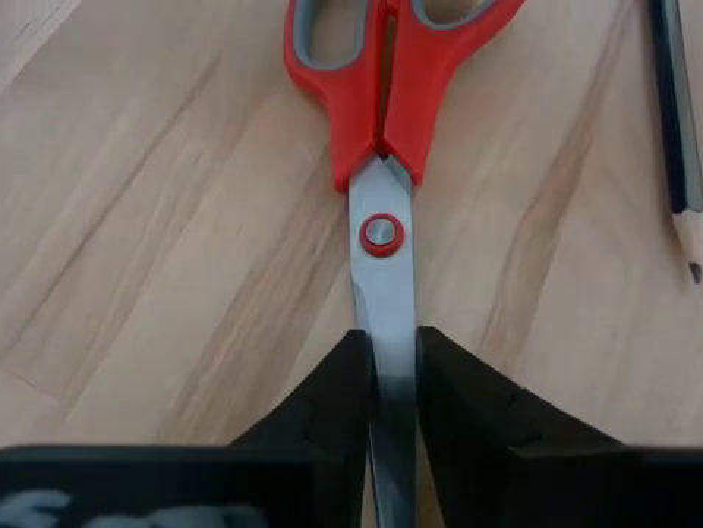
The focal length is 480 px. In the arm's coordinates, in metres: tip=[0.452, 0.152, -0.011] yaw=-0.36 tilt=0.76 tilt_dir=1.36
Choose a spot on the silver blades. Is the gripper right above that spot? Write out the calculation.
Silver blades: pixel (384, 317)
Spot straight below the gripper: (388, 347)
Gap right in the image ≈ 0.000 m
Gap up in the image ≈ 0.004 m
Image right, in the arm's axes = (cos(yaw), sin(yaw)) = (cos(-0.36), sin(-0.36)) = (0.936, -0.352)
Image up, in the arm's axes = (-sin(yaw), cos(yaw)) = (0.352, 0.936)
Move = gap right × image right + gap up × image up = 0.000 × (0.936, -0.352) + 0.004 × (0.352, 0.936) = (0.001, 0.004) m
New position = tip + move = (0.452, 0.152) + (0.001, 0.004) = (0.453, 0.156) m
Distance to move = √(0.001² + 0.004²) = 0.004 m
Lined up (within 0.02 m)? 0.004 < 0.02, so yes
